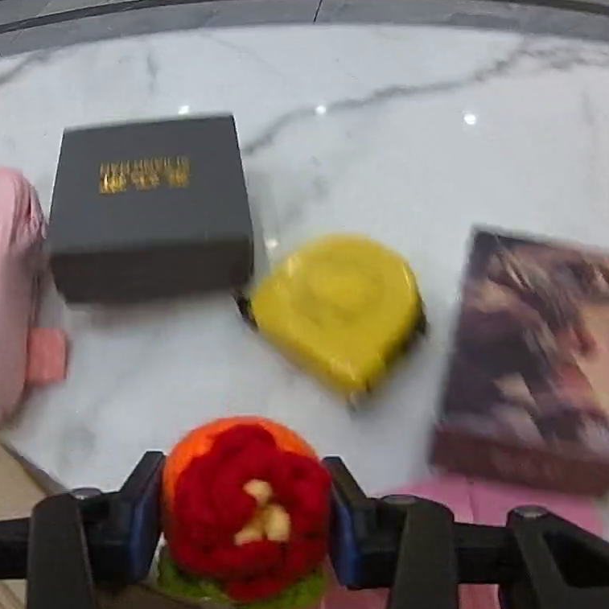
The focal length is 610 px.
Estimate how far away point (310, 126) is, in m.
0.281
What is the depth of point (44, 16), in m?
1.384
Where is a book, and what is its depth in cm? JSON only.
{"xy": [536, 350], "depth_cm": 15.5}
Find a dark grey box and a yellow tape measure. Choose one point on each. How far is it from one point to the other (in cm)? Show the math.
Dark grey box: pixel (150, 206), depth ≈ 21.1 cm
Yellow tape measure: pixel (335, 310), depth ≈ 19.5 cm
Gap across the image ≈ 7.4 cm
Depth gap = 21.1 - 19.5 = 1.6 cm
Distance = sqrt(gap across the image^2 + depth gap^2) = sqrt(7.4^2 + 1.6^2) = 7.6 cm
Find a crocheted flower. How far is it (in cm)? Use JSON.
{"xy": [246, 524], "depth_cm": 11.0}
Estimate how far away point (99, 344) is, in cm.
23.1
